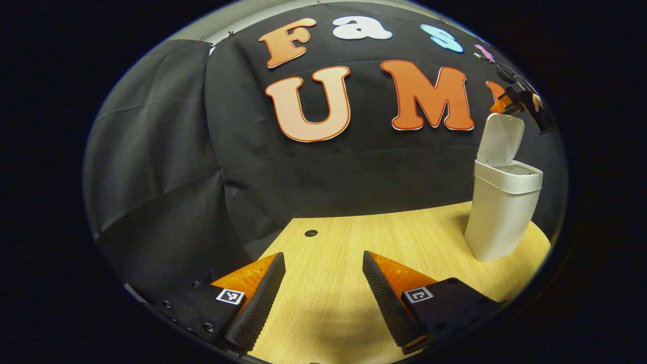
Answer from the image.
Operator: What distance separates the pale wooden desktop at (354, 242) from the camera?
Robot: The depth at the pale wooden desktop at (354, 242) is 58.5 cm.
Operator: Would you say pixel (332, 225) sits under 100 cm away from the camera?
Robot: yes
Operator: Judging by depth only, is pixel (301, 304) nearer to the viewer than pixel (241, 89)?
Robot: yes
